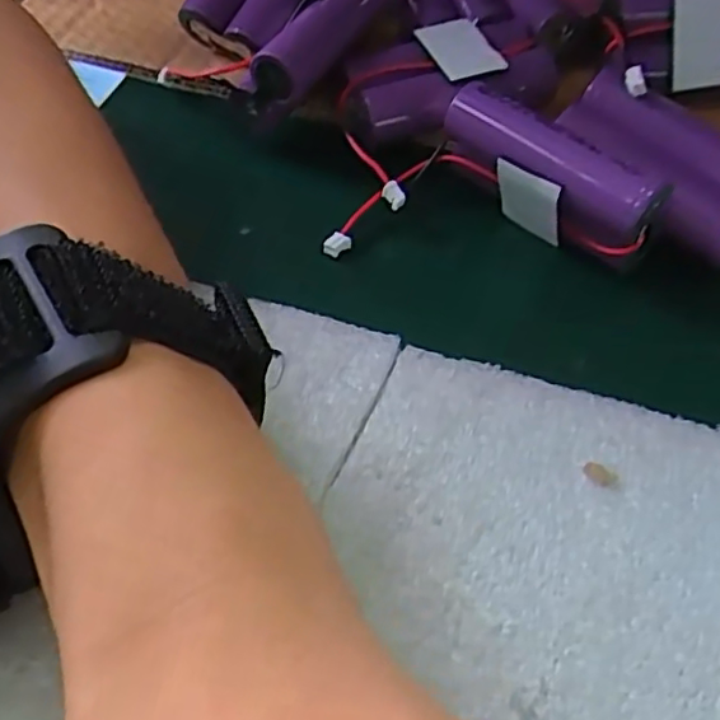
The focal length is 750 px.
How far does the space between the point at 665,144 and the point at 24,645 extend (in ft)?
0.688

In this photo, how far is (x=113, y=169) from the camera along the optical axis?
0.178 m

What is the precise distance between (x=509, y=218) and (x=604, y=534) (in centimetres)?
11.0

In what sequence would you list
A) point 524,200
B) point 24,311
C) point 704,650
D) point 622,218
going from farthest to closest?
point 524,200
point 622,218
point 704,650
point 24,311

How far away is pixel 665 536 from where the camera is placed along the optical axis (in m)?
0.164

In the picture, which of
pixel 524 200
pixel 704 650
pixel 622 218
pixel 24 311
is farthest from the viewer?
pixel 524 200

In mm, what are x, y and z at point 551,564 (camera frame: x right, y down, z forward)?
(41, 44, 161)

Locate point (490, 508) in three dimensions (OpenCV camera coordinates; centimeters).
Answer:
(2.9, 3.3, 16.8)

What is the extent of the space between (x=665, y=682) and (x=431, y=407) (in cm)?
7.6

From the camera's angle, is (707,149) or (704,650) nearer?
(704,650)

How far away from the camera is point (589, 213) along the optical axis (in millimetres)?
205

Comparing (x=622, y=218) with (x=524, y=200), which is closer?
(x=622, y=218)

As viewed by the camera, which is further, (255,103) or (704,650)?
(255,103)

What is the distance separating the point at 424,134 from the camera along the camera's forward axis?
0.243 m

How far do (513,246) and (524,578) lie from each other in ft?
0.370

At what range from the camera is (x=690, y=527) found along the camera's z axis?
0.542 feet

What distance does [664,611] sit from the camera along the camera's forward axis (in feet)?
0.506

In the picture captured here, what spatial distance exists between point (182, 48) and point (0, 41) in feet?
0.344

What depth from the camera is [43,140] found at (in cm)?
17.4

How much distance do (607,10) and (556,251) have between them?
0.088 meters

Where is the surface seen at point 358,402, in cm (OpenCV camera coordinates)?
(0.0, 1.0, 18.4)

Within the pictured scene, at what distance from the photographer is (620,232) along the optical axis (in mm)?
203

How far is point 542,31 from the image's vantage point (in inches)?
10.12
